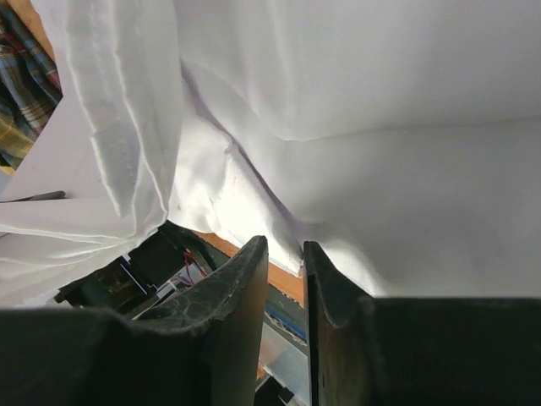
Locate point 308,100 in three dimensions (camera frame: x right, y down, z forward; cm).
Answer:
(1.2, -3.1, 10.7)

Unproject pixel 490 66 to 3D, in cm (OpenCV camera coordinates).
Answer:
(4.3, -2.6, 6.6)

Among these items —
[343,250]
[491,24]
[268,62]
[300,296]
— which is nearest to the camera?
[491,24]

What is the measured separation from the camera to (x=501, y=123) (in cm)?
7.1

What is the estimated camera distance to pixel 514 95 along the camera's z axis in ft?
0.22

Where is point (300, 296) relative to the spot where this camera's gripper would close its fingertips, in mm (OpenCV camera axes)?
(17, 53, 122)

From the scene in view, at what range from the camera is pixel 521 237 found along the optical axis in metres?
0.08

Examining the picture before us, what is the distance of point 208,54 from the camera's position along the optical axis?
0.14 m

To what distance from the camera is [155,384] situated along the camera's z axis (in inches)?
1.79

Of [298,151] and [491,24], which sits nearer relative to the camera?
[491,24]

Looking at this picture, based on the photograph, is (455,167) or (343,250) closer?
(455,167)

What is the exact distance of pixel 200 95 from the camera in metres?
0.15

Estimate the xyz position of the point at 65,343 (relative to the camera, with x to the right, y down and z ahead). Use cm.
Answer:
(-1.8, 1.2, 3.3)

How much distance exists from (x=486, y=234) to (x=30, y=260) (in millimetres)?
169

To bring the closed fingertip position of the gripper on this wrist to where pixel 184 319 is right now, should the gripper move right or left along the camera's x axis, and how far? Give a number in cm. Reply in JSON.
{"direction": "left", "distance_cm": 2.2}

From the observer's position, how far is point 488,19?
2.42 inches

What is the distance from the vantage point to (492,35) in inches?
2.46

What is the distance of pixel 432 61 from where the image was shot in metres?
0.07

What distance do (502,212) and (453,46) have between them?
1.62 inches

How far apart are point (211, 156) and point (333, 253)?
0.236 ft

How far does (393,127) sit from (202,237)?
13.36 inches

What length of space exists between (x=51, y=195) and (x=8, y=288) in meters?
0.04

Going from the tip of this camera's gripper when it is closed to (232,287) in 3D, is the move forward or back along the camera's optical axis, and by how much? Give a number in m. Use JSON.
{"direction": "back", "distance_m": 0.055}

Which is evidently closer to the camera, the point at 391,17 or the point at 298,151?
the point at 391,17

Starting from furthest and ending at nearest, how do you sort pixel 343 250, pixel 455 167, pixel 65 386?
pixel 343 250
pixel 455 167
pixel 65 386

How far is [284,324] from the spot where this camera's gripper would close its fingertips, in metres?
0.23

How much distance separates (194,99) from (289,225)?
0.220ft
